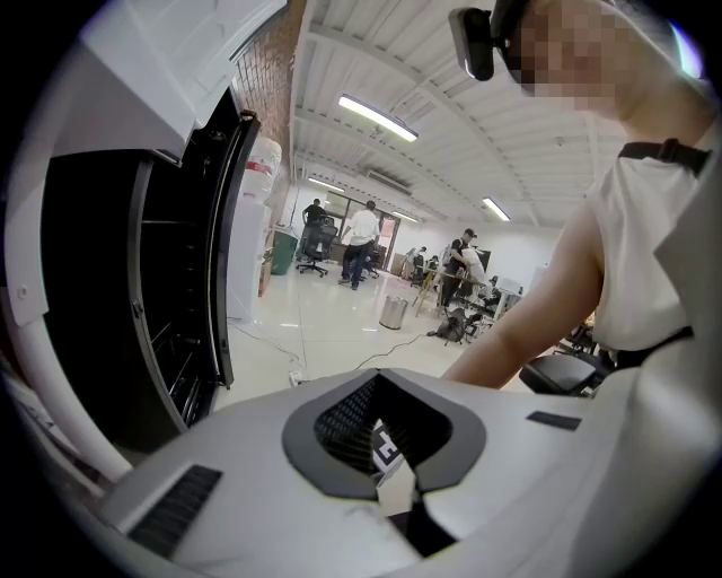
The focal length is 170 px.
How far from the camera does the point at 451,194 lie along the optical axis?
3687 millimetres

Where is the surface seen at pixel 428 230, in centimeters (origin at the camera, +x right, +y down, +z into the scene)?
(156.5, -149.8, 456.9)

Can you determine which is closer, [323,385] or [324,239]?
[323,385]

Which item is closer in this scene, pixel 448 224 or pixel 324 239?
pixel 324 239

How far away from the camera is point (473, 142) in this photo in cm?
200.5

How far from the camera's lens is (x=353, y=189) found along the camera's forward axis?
14.273ft

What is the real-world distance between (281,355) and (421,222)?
183.21 inches

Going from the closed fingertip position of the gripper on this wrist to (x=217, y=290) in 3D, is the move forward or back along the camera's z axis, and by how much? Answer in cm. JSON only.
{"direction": "forward", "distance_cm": 32.9}

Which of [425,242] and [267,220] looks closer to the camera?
[267,220]

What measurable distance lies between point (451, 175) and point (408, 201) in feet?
4.995

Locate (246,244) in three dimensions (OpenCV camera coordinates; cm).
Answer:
(-81.4, -25.6, 94.1)

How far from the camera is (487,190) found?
3.079 meters

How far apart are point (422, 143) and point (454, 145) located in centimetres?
56.7

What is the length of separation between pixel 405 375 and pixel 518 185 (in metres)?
4.184

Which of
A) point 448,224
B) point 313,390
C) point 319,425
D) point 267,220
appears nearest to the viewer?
point 319,425

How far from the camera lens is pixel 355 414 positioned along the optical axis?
77 millimetres

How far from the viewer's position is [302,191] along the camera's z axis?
4.096 meters

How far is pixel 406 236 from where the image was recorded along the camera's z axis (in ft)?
14.769

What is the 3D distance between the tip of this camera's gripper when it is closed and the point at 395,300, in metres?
1.722

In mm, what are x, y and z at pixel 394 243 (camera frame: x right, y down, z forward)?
(587, -1097, 4500)

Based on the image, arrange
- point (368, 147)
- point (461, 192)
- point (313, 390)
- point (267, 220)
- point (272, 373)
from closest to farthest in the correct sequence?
point (313, 390), point (272, 373), point (267, 220), point (368, 147), point (461, 192)

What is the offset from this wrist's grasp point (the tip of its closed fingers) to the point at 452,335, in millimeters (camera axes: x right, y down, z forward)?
(948, 566, 1765)

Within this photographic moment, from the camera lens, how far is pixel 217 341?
469mm

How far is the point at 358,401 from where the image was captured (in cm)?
8.0

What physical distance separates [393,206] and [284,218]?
297.4 cm

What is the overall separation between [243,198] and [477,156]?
11.209ft

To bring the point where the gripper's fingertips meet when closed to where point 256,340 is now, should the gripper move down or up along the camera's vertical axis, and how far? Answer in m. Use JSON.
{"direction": "down", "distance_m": 0.327}
